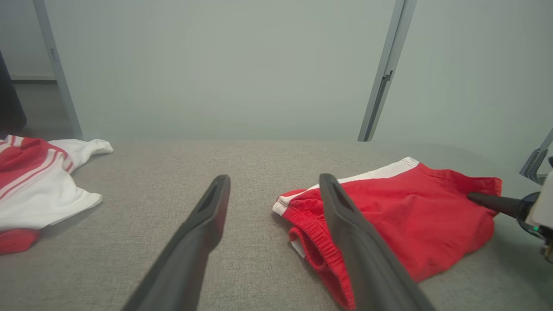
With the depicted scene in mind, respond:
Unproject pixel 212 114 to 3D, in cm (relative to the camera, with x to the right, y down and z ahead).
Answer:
(-20.8, -13.3, 73.3)

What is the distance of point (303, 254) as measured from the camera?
0.223 meters

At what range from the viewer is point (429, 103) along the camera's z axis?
0.840 meters

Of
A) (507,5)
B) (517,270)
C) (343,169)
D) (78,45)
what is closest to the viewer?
(517,270)

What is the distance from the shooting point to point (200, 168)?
1.136ft

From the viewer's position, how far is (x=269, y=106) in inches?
29.60

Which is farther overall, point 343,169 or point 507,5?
point 507,5

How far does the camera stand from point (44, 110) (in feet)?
5.436

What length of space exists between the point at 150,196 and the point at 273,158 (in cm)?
20.0

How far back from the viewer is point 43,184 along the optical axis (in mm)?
243

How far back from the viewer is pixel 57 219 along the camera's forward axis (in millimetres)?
215

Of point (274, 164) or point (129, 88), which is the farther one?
point (129, 88)

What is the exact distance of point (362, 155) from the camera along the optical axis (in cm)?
44.3

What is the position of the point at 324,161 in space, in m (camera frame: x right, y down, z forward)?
(0.086, 0.010, 0.403)

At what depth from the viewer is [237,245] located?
226 millimetres

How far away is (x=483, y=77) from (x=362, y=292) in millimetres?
1115

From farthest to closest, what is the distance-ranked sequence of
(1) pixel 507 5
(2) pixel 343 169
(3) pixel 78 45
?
(1) pixel 507 5 → (3) pixel 78 45 → (2) pixel 343 169

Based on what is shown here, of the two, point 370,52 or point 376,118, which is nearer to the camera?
point 370,52

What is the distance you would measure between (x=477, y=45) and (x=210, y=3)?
0.890 metres

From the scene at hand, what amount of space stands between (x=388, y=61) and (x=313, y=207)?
70.8cm

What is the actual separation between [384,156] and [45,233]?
518 mm

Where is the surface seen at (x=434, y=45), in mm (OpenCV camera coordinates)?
(529, -369, 740)

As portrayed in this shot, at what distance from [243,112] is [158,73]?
0.879ft
